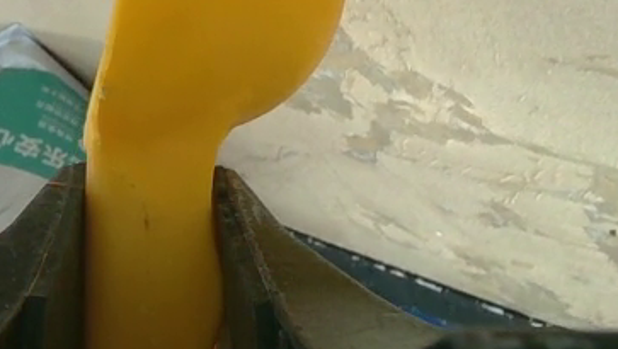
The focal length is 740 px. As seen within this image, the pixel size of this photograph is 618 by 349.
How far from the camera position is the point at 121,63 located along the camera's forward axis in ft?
0.370

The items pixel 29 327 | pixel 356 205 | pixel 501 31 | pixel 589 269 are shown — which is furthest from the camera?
pixel 356 205

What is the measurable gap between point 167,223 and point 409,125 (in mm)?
242

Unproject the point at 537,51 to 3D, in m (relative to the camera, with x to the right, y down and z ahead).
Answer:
(0.073, -0.041, 0.259)

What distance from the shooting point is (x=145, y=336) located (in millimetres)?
109

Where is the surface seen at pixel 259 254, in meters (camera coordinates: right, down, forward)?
(-0.007, 0.010, 0.100)

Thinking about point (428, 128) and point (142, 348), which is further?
point (428, 128)

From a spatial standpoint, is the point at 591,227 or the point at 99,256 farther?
the point at 591,227

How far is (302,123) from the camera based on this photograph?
1.320 feet

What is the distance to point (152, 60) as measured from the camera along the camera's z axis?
114 mm

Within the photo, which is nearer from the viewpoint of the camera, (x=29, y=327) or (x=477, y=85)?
(x=29, y=327)

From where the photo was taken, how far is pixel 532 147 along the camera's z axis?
0.311 meters

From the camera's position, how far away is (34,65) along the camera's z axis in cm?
48.0

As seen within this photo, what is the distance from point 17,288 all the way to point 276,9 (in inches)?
2.42

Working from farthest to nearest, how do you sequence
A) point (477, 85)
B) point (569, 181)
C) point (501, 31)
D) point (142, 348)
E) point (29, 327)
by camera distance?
point (569, 181)
point (477, 85)
point (501, 31)
point (142, 348)
point (29, 327)

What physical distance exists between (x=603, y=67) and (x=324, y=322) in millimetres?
199

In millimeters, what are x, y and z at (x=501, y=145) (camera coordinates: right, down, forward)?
(75, -13, 320)

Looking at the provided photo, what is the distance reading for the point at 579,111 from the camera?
10.87 inches

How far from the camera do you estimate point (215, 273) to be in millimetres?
116

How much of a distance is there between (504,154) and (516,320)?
0.182 metres

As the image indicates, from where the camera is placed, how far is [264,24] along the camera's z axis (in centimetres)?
11.9

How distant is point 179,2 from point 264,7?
14 millimetres

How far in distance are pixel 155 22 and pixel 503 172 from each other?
0.825 feet
